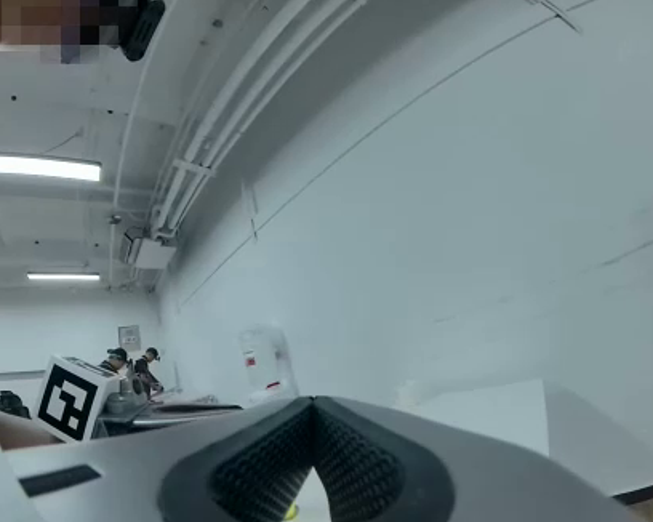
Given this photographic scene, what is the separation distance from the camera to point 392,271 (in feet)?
3.741

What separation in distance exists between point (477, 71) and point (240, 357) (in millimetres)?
2549

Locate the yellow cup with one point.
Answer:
(292, 511)

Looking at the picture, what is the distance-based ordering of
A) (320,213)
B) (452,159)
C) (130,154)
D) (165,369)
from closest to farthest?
(452,159) < (320,213) < (130,154) < (165,369)

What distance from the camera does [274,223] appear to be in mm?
1730

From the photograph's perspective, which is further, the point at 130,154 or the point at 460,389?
the point at 130,154

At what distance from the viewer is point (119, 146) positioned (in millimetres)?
1866

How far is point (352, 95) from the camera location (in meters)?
1.319

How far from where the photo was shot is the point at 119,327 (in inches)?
133.76

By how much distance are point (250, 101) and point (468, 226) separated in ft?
4.681

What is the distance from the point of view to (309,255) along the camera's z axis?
1.492 m

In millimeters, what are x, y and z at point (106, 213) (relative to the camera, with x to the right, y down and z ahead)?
(-2765, -622, 2372)

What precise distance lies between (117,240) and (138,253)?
59.8cm

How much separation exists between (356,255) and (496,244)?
2.205 feet

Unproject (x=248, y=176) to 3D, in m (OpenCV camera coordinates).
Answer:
(-0.675, -0.740, 1.996)

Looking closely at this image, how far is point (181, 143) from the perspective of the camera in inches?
71.09

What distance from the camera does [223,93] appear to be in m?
1.236

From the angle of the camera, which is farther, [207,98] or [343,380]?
[207,98]
